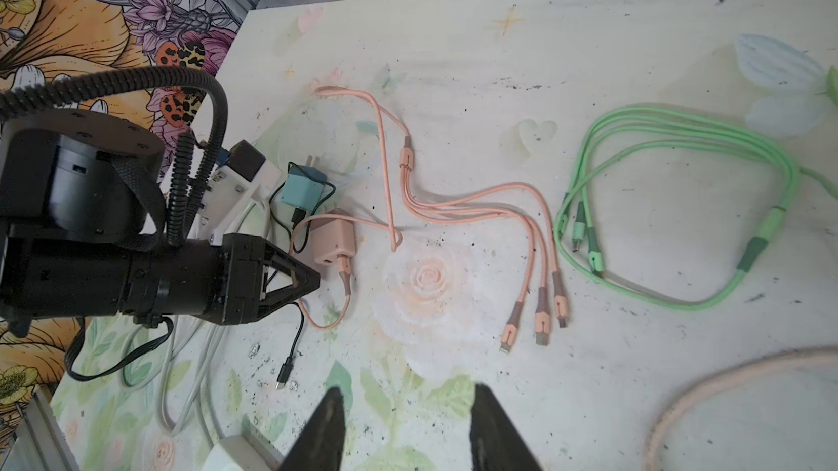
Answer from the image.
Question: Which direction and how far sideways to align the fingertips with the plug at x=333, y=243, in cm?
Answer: 7.4cm to the left, approximately.

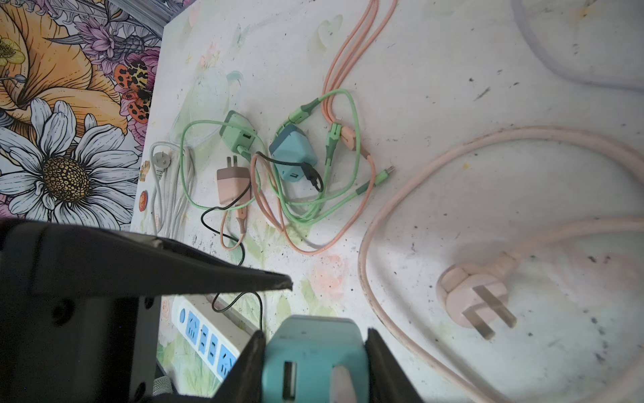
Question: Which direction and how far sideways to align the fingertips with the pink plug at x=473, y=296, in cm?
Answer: 9.7cm to the right, approximately.

